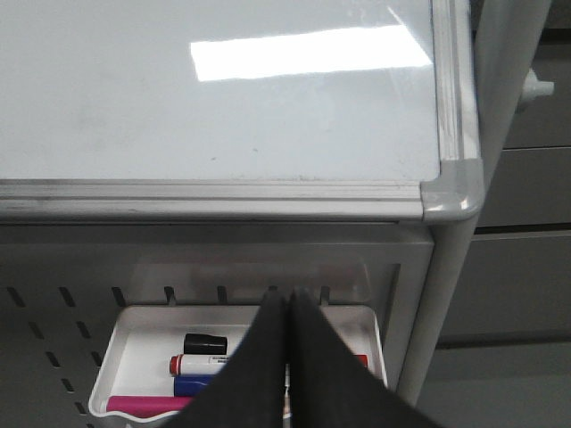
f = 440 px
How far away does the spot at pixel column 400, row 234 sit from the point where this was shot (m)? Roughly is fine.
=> approximately 0.28 m
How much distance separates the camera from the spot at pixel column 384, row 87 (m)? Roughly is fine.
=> approximately 0.23 m
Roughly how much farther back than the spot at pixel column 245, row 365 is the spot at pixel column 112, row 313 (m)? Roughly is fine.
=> approximately 0.27 m
